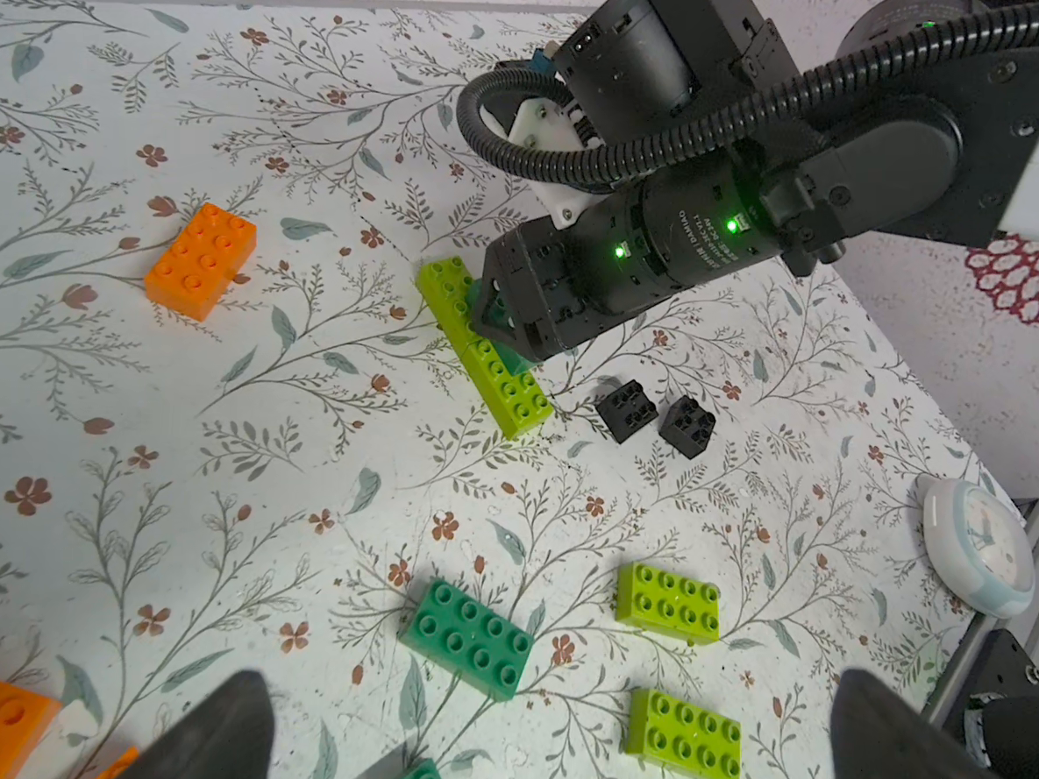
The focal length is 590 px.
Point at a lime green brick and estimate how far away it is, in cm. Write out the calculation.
Pixel: (686, 738)
Endpoints: (630, 717), (741, 759)
Span in pixels = √((741 − 630)² + (759 − 717)²) = 119 px
Real span ≈ 6.8 cm
Distance from the camera = focal length × real span ÷ span in pixels = 590 × 6.8 ÷ 119 = 33.7 cm
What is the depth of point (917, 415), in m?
0.603
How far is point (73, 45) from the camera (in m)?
0.396
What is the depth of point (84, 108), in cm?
37.8
